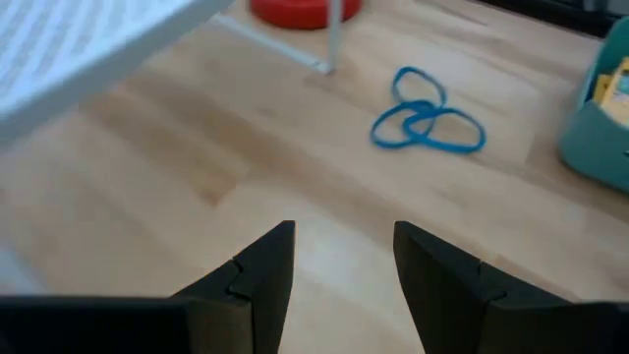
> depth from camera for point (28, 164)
27.3 cm.
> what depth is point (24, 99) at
12.1 cm.
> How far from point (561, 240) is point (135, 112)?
37.3 cm.
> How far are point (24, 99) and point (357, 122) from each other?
23.0 cm.
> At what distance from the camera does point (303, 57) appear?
34.5 cm.
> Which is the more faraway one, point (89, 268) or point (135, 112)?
Point (135, 112).
